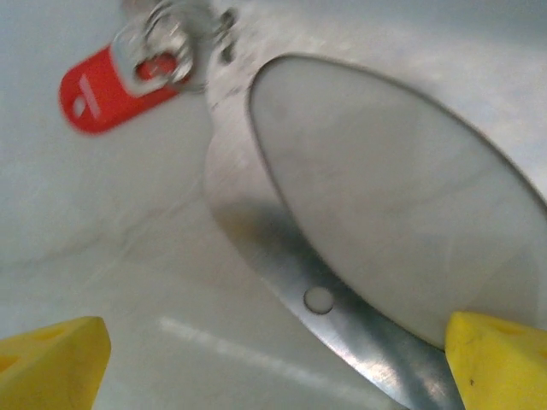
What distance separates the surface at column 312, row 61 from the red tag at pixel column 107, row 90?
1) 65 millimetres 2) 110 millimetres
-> 1) 65 millimetres
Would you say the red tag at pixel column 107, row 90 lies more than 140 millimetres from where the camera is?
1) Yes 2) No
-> 2) No
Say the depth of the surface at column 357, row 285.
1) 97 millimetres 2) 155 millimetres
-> 1) 97 millimetres
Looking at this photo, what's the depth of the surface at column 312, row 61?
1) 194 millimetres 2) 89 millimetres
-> 2) 89 millimetres
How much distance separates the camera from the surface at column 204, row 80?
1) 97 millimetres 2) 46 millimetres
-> 1) 97 millimetres
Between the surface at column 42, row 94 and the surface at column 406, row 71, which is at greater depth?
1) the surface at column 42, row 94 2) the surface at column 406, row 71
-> 1) the surface at column 42, row 94
